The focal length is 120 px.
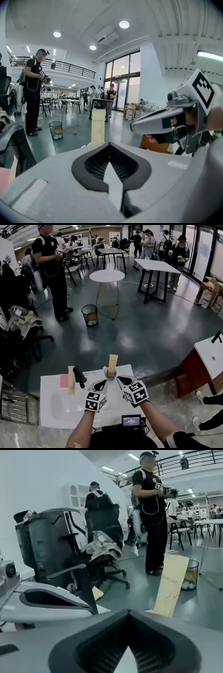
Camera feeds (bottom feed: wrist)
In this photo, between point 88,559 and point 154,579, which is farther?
point 154,579

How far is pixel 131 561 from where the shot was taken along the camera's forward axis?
2.36m

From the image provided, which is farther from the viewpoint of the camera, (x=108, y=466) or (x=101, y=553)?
(x=108, y=466)

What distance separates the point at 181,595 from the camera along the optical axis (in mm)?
1076

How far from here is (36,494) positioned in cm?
218.5

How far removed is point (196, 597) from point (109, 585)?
1.03 meters

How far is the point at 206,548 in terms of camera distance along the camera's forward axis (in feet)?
6.31

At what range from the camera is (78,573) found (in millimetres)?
317

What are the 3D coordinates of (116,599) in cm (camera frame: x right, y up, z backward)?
(4.6, -39.8, -129.1)

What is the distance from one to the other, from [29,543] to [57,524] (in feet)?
2.10

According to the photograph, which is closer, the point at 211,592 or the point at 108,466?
the point at 211,592

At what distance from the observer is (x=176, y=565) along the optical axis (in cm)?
18.9

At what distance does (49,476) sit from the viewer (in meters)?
2.33

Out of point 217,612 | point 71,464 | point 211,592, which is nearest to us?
point 217,612

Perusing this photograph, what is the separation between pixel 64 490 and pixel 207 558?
3.31 m

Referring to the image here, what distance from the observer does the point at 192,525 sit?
296.6 cm

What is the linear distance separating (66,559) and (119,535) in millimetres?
722

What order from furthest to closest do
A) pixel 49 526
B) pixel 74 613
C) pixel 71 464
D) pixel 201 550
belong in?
pixel 71 464
pixel 201 550
pixel 49 526
pixel 74 613

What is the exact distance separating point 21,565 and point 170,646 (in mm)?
1585

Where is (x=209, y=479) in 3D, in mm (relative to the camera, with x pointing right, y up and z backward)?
(3901, 3353, -3462)

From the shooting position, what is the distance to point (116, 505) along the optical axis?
149.2 cm

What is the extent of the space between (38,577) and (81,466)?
10.155ft

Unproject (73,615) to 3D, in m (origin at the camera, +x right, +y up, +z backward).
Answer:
(-0.045, -0.060, -0.137)
